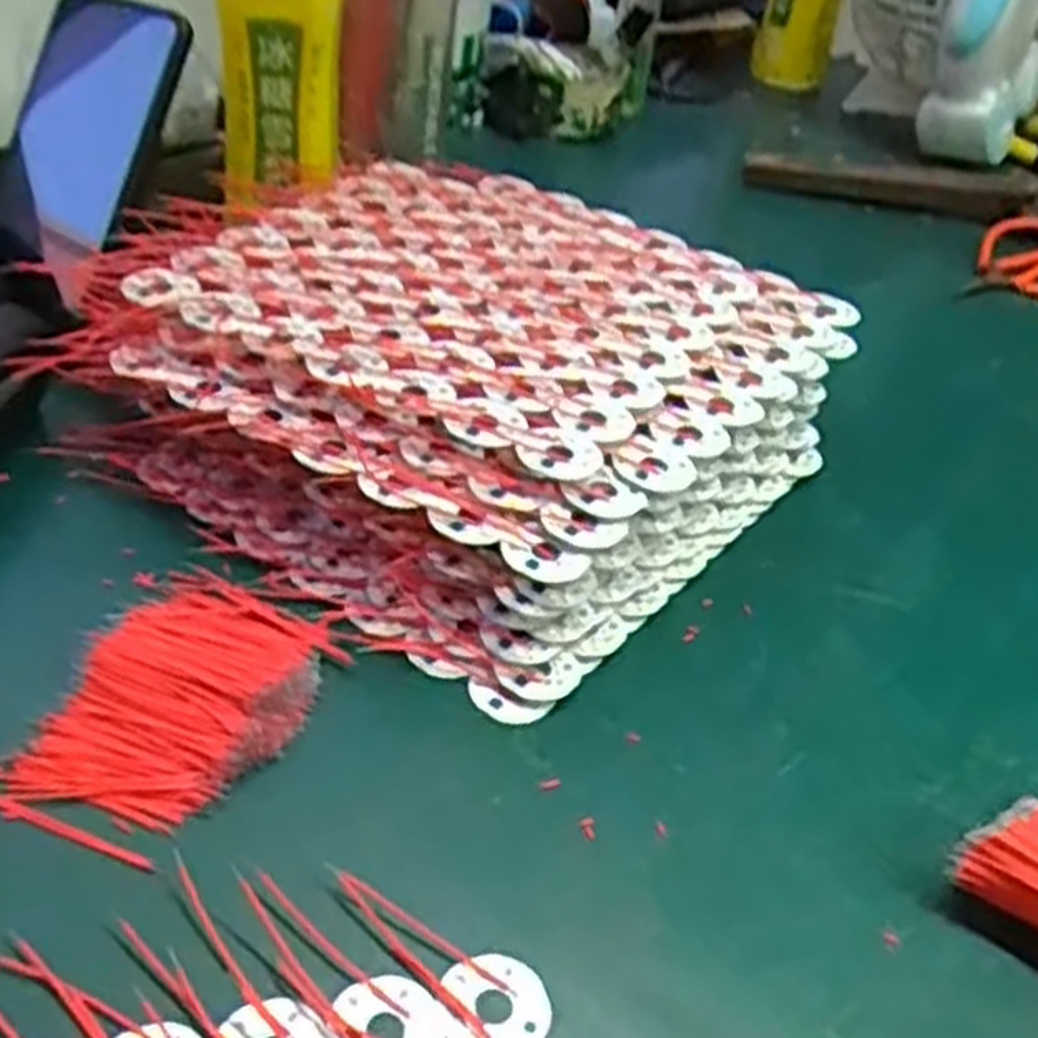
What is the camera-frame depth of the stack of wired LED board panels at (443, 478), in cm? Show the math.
Opposite edges: (149, 218), (725, 548)
Actual span across the view ≈ 30.2 cm
Span in the image = √((725 − 149)² + (548 − 218)²) = 664 px
Focal length ≈ 1150 px
Depth = focal length × actual span ÷ span in the image = 1150 × 30.2 ÷ 664 = 52.3 cm
